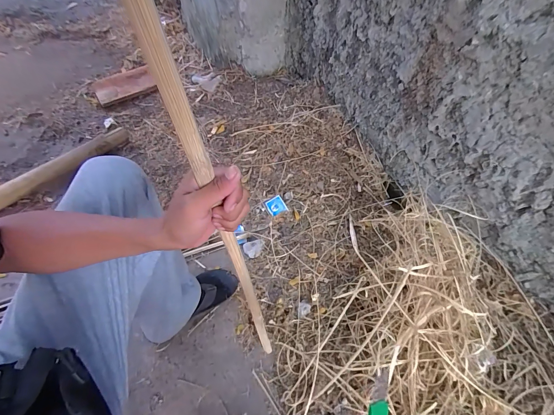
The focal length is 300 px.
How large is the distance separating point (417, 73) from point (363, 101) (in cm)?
23.3

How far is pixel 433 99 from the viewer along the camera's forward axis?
31.41 inches

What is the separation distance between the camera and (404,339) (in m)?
0.632

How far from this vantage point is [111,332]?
0.412 metres

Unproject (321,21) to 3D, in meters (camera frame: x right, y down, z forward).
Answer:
(0.155, -0.655, 1.038)

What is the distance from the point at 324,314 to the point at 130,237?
0.590 meters

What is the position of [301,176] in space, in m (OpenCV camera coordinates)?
(0.086, -0.108, 1.036)

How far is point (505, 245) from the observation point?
0.779 m

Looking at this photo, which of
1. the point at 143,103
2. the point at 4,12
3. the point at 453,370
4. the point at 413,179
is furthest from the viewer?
the point at 4,12

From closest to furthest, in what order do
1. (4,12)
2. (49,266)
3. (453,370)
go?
(49,266)
(453,370)
(4,12)

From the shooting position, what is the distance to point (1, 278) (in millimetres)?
827

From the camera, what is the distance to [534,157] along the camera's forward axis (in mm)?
653

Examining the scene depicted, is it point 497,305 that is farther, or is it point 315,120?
point 315,120

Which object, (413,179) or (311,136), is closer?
(413,179)

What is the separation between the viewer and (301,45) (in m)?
1.206

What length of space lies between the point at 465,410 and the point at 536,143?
0.600 meters

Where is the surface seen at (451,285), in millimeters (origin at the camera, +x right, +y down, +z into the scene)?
(410, 185, 696)

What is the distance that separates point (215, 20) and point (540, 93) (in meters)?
1.120

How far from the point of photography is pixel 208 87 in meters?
1.262

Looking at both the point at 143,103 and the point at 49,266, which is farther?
the point at 143,103

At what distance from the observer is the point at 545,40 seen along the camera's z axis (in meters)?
0.551

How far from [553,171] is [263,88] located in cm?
96.5

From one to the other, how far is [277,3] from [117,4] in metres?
1.197
